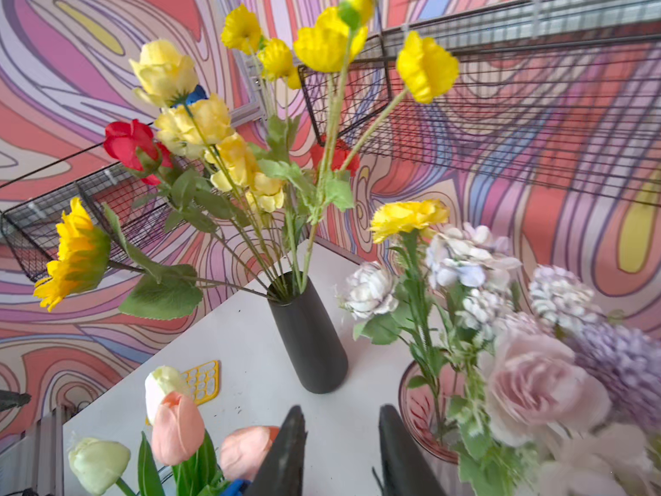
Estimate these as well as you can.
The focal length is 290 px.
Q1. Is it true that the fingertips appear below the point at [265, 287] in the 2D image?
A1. Yes.

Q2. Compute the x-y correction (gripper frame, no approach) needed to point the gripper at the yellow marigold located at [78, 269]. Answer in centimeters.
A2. Left 23.0 centimeters / down 3.3 centimeters.

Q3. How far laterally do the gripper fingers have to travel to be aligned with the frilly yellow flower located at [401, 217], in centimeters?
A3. Right 5.2 centimeters.

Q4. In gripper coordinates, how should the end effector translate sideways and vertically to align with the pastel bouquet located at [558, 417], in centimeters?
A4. Right 11.9 centimeters / down 5.6 centimeters.

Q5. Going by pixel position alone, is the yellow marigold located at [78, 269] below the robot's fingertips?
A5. No.

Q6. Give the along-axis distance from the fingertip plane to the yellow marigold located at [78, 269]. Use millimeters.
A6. ~156 millimeters.

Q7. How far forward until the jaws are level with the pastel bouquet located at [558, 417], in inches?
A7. ~1.7 inches.

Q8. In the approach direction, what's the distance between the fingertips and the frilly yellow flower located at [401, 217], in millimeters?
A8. ~180 millimeters.

